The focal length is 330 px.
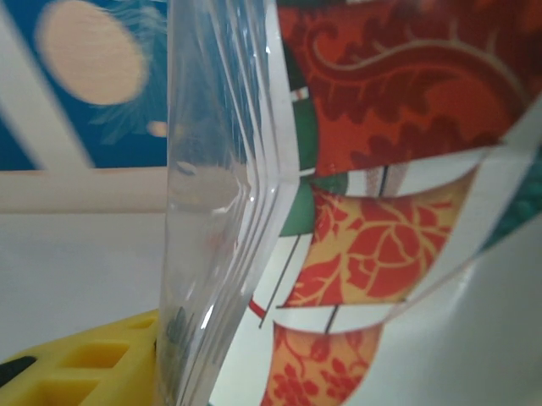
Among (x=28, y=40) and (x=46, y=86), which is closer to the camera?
(x=28, y=40)

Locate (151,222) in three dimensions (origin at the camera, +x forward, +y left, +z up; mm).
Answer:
(752, 267, -45)

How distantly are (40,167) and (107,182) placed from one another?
0.486 feet

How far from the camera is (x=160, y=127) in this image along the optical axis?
0.631m

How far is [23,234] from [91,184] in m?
0.206

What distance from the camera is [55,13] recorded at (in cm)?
50.8

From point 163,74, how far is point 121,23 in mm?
93

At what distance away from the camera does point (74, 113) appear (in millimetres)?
628

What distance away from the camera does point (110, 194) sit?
0.766 metres

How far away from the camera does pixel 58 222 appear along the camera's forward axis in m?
0.786

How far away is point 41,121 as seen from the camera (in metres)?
0.646

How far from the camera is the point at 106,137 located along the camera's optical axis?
0.658 meters

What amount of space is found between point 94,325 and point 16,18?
51.5 centimetres

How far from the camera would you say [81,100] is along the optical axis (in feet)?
1.991

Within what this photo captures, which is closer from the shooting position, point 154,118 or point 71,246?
point 154,118

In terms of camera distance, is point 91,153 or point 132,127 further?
point 91,153

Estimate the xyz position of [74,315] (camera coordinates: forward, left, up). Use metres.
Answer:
(0.594, 0.352, -0.202)
